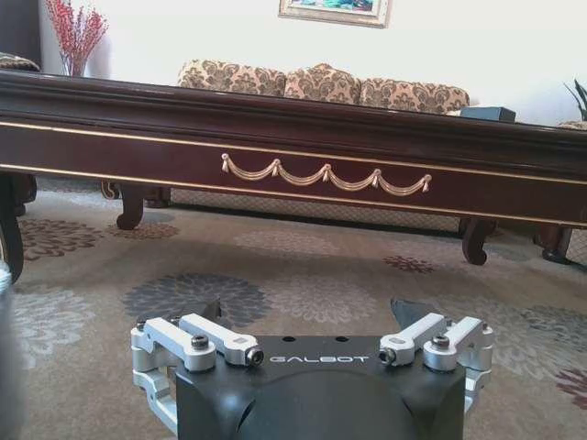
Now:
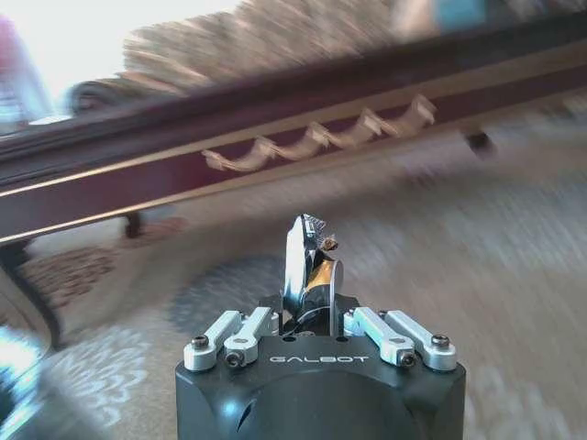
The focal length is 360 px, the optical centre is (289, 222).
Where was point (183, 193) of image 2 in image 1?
[187, 182]
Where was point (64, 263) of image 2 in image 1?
[51, 228]
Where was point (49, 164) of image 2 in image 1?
[82, 114]
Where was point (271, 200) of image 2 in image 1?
[265, 240]
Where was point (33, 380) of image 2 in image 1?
out of view
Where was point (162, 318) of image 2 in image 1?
[118, 299]
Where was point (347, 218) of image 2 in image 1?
[329, 275]
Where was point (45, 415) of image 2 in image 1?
out of view
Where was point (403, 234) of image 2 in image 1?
[376, 304]
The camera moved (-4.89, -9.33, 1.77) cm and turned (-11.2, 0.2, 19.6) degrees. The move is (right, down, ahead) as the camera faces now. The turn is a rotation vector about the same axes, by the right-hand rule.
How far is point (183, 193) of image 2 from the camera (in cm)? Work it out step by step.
Match in image 1: (187, 182)
Lens distortion: small
With the camera's turn undone = (187, 182) rotated by (11.2, -0.2, -19.6) degrees = (162, 148)
Shift in y = 148 - 193 = -45 px
Pixels from centre = 148 - 222 = -74 px
Depth = (focal length * move down - pixels from centre * move ahead) / shift = (360 * (-9.33) - (-74) * 1.77) / (-45) = (-3358.8 - (-130.98)) / (-45) = -3227.82 / (-45) = 71.7 cm
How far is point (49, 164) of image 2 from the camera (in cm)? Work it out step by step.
Match in image 1: (82, 114)
Lens distortion: small
With the camera's turn undone = (82, 114) rotated by (11.2, -0.2, -19.6) degrees = (30, 117)
Shift in y = 117 - 164 = -47 px
Pixels from centre = 117 - 222 = -105 px
Depth = (focal length * move down - pixels from centre * move ahead) / shift = (360 * (-9.33) - (-105) * 1.77) / (-47) = (-3358.8 - (-185.85)) / (-47) = -3172.95 / (-47) = 67.5 cm
